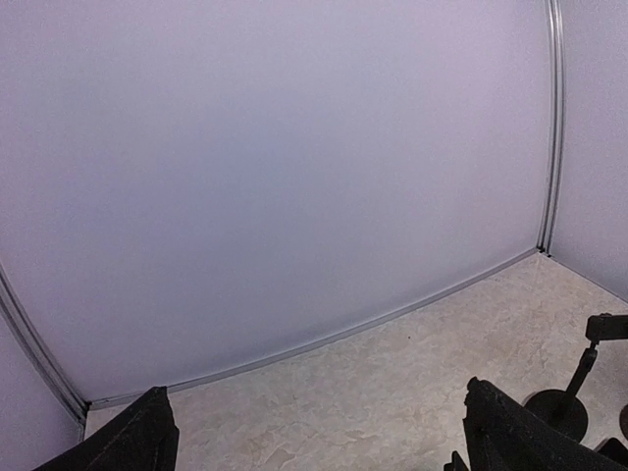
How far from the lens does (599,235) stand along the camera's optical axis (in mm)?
662

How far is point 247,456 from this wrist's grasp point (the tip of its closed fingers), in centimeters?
43.4

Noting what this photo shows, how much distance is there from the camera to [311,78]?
473 mm

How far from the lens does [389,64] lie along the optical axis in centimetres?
50.4

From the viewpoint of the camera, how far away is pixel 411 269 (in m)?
0.683

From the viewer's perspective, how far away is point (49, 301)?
442 mm

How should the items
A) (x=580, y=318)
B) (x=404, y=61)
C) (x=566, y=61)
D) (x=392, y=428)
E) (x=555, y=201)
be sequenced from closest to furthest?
(x=392, y=428)
(x=404, y=61)
(x=580, y=318)
(x=566, y=61)
(x=555, y=201)

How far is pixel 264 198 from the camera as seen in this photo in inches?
20.39

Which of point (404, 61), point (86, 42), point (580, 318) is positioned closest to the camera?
point (86, 42)

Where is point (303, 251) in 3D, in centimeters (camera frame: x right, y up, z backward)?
(-1.9, -2.6, -57.7)

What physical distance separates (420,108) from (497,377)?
1.554 feet

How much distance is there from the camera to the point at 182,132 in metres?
0.438

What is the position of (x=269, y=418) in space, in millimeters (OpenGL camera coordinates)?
(-71, -283, -485)

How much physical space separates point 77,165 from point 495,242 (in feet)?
2.801

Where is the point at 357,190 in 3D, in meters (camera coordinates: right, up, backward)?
(0.071, 0.075, -0.571)

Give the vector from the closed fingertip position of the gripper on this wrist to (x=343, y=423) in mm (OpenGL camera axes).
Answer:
(42, -227, -369)

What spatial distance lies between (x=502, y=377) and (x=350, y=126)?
47.9 centimetres

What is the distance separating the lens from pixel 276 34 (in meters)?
0.430

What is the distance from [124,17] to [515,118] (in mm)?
754

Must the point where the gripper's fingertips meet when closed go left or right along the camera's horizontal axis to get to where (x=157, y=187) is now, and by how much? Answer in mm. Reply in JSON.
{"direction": "left", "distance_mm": 224}

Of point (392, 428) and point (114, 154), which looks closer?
point (114, 154)

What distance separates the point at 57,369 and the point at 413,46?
84.1 cm

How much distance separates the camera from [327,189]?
55.0 cm

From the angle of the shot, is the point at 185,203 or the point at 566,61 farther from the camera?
the point at 566,61

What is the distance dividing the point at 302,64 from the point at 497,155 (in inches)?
18.23

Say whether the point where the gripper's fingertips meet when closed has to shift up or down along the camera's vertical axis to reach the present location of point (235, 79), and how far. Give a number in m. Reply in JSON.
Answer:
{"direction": "up", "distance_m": 0.266}
